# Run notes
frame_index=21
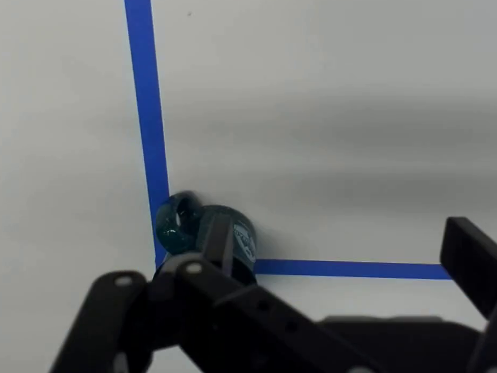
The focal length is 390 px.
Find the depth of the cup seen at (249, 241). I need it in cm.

Looks like 42 centimetres.

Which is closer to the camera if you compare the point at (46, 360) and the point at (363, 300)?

The point at (363, 300) is closest.

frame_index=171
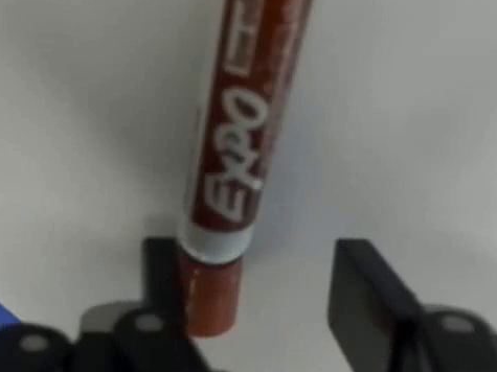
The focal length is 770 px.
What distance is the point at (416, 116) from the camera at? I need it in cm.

17 centimetres, roughly.

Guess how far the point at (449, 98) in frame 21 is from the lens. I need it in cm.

I'd estimate 38 centimetres.

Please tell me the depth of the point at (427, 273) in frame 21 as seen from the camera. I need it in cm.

I'd say 47 centimetres.

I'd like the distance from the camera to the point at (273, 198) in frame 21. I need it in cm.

It's roughly 44 centimetres from the lens.

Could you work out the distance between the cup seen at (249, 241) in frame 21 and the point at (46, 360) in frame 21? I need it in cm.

~39 centimetres

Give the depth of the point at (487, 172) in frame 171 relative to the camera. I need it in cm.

It's 18 centimetres away.

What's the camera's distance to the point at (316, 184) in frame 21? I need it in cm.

Around 43 centimetres.

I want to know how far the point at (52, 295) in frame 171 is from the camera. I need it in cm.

Somewhere near 20 centimetres.

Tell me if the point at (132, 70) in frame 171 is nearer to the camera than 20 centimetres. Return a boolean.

true

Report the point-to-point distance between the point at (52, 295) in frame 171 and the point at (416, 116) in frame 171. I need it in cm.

Around 10 centimetres.

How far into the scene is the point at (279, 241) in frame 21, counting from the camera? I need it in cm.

I'd say 46 centimetres.

